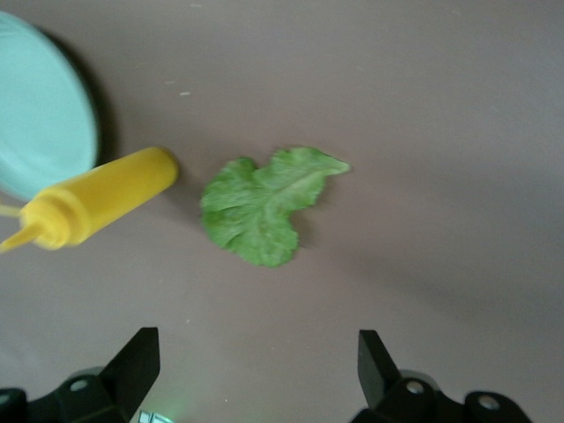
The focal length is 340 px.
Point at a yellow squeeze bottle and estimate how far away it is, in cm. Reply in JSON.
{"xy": [69, 211], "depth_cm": 24.4}
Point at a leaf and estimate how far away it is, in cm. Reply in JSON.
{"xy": [249, 202], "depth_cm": 35.2}
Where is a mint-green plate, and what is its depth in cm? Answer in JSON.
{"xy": [48, 119], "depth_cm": 38.1}
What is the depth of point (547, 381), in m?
0.36
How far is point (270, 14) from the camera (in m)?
0.29
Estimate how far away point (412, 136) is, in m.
0.30
